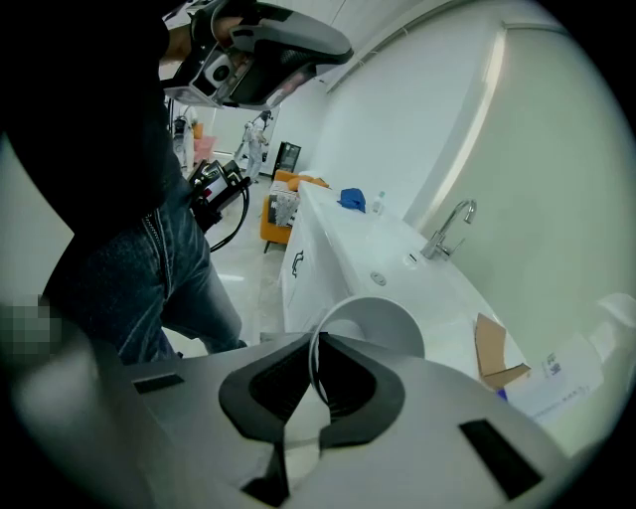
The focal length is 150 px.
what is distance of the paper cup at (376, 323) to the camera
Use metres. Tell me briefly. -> Around 0.12 meters.
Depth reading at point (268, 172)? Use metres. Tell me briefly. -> Roughly 3.55 meters from the viewpoint.
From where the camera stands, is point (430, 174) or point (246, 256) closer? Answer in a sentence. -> Point (430, 174) is closest.
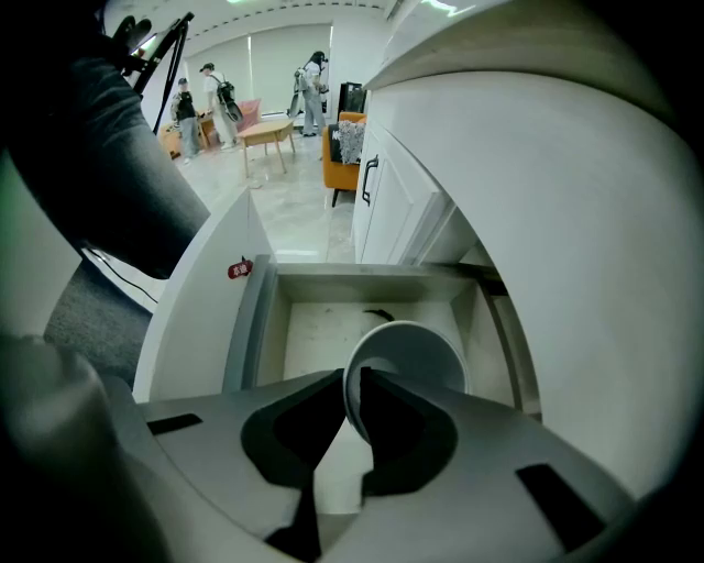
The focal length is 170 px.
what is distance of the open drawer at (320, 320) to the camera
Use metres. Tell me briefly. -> Around 0.19 meters.
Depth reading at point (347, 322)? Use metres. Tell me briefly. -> Roughly 0.19 meters from the viewpoint.
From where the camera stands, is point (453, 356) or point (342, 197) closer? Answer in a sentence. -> Point (453, 356) is closest.
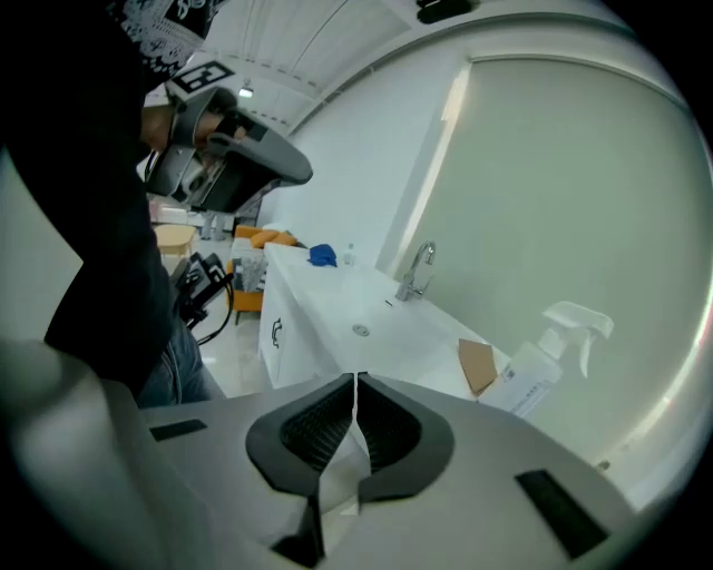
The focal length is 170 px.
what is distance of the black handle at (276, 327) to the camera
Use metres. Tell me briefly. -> Around 0.62 meters.
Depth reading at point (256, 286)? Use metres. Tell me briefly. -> Roughly 1.12 meters from the viewpoint.
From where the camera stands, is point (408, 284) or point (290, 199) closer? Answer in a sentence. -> Point (408, 284) is closest.
